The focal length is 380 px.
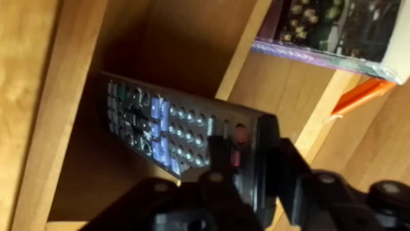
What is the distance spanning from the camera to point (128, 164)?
301 millimetres

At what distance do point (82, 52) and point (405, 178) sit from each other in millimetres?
338

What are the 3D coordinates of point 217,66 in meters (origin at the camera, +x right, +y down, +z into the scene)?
(0.007, -0.029, 0.229)

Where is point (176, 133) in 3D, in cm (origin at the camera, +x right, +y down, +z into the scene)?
(-1.6, 1.0, 20.9)

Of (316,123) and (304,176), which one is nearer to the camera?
(304,176)

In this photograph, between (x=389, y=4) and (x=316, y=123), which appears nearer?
(x=389, y=4)

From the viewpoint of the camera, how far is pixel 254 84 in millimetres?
323

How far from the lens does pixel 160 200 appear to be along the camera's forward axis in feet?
0.367

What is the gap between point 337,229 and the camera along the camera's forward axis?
97 millimetres

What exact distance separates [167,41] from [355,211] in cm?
21.4

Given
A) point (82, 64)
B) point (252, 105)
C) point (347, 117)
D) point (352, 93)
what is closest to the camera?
point (82, 64)

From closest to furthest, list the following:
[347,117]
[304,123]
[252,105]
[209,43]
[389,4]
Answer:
[389,4] < [209,43] < [304,123] < [252,105] < [347,117]

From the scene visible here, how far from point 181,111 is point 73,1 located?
78 millimetres

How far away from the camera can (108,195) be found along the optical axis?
0.859 ft

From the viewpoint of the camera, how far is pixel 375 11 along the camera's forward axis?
8.19 inches

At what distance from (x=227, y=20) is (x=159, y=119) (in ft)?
0.233

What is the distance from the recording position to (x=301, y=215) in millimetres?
133

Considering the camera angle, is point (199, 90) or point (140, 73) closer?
point (199, 90)

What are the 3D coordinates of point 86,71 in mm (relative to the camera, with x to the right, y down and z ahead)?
(-58, -21, 180)

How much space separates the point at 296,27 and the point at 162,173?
139 millimetres

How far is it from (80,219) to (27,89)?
0.470 ft

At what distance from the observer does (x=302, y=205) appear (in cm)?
13.1

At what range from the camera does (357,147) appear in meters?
0.426
